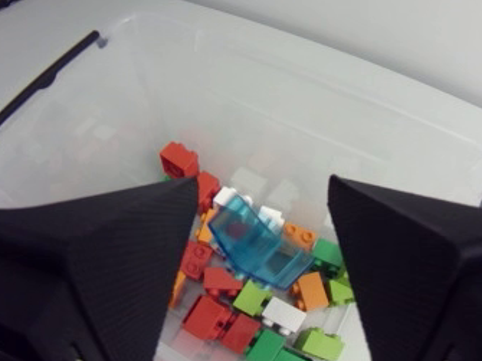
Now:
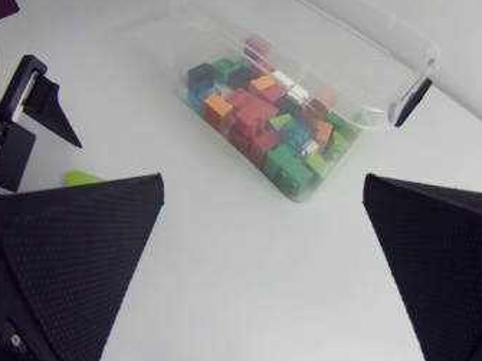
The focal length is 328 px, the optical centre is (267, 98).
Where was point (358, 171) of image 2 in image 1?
hidden
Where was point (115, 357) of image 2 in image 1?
out of view
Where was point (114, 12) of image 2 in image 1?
hidden
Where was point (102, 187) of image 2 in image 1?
on the gripper
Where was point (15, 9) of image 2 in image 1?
out of view
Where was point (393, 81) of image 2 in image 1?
hidden
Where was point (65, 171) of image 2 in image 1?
out of view
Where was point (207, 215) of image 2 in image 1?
out of view
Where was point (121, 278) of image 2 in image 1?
on the gripper
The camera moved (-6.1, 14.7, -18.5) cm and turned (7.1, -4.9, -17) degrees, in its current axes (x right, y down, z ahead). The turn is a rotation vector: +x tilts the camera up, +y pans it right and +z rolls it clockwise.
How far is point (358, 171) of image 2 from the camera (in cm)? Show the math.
Match in image 1: hidden, so can't triangulate
Depth by eye ≈ 40.5 cm
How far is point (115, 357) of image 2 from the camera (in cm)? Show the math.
Match in image 1: out of view, so can't triangulate
Depth by eye ≈ 18.8 cm
